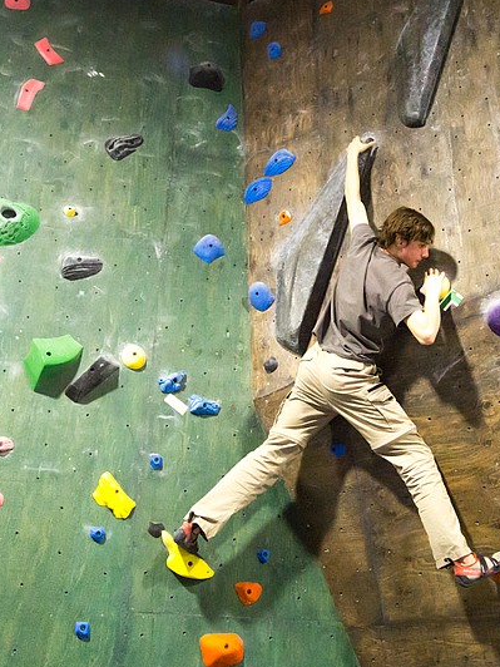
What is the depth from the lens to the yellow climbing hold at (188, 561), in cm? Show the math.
Opposite edges: (160, 535), (212, 576)
Physical size across the view: about 25.3 cm
Apparent size = sqrt((212 - 160)^2 + (576 - 535)^2) = 66 px
Focal length: about 810 px
Depth = focal length * physical size / apparent size = 810 * 25.3 / 66 = 310.5 cm
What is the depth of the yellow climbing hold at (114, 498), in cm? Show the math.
Opposite edges: (98, 480), (129, 517)
Physical size across the view: about 18.8 cm
Apparent size = sqrt((129 - 98)^2 + (517 - 480)^2) = 48 px
Depth = focal length * physical size / apparent size = 810 * 18.8 / 48 = 317.2 cm
